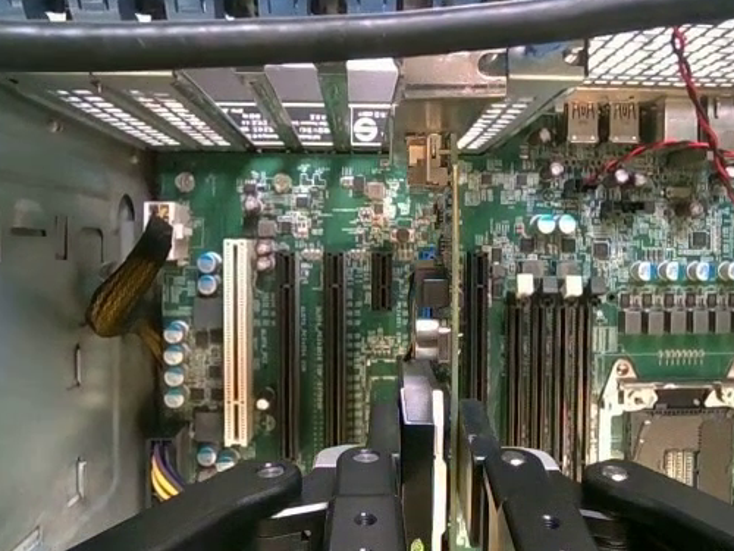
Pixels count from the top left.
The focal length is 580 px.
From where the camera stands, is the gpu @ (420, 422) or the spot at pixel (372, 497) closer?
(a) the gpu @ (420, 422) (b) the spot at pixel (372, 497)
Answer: b
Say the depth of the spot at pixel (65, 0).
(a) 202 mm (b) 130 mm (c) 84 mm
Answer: b
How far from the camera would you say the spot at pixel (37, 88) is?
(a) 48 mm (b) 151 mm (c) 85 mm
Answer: b
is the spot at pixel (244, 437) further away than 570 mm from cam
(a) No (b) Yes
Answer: a
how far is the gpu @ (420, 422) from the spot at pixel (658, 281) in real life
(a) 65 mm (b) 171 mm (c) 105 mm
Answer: b
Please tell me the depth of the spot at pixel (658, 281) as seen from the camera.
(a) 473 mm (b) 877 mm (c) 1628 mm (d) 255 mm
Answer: d
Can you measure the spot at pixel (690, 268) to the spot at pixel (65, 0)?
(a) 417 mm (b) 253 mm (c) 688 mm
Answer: b
